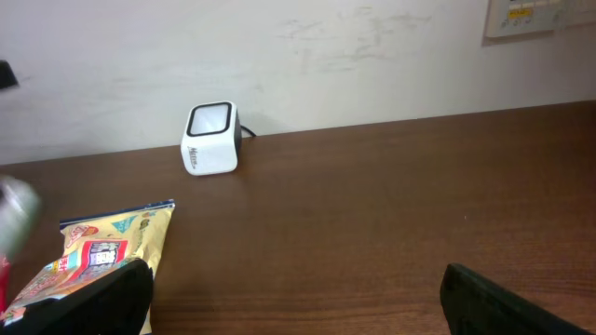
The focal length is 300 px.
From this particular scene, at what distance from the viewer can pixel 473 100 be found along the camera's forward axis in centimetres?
59.9

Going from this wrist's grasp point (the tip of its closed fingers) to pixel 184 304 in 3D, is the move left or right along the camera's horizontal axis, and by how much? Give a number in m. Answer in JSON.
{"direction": "left", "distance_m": 0.108}

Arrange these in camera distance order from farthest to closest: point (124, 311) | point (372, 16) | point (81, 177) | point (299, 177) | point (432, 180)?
point (81, 177)
point (372, 16)
point (299, 177)
point (432, 180)
point (124, 311)

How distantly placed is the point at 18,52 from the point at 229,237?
0.565 m

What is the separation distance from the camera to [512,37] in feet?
1.764

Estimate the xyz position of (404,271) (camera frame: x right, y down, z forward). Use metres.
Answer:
(0.108, 0.103, 0.297)

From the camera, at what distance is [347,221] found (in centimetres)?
37.2

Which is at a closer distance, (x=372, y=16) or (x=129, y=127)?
(x=372, y=16)

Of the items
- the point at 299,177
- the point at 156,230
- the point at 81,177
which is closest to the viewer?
the point at 156,230

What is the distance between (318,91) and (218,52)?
0.667 feet

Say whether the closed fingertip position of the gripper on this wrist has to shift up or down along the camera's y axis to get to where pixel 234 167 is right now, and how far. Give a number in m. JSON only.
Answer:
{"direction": "up", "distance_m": 0.033}

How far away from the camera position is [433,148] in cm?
50.5

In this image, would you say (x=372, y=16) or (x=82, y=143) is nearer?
(x=372, y=16)

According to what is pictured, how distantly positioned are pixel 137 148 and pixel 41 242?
28.4 cm

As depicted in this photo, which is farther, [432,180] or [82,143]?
[82,143]

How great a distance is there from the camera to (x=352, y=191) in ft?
1.399

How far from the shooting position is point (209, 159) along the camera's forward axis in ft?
1.643

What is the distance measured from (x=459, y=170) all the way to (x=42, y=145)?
82.3 centimetres

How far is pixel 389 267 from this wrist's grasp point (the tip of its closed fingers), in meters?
0.239

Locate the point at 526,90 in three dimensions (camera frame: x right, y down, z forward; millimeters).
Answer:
(454, -149, 587)

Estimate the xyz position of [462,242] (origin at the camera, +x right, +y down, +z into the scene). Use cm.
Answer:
(17.8, 8.1, 32.0)

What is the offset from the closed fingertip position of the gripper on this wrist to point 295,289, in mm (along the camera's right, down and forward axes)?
(1, 85, 199)

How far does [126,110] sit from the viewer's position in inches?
24.22

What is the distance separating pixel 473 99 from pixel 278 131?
39.6 centimetres

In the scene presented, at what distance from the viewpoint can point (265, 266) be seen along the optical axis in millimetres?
325

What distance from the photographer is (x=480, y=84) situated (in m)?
0.582

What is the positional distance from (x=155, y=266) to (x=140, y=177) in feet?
0.855
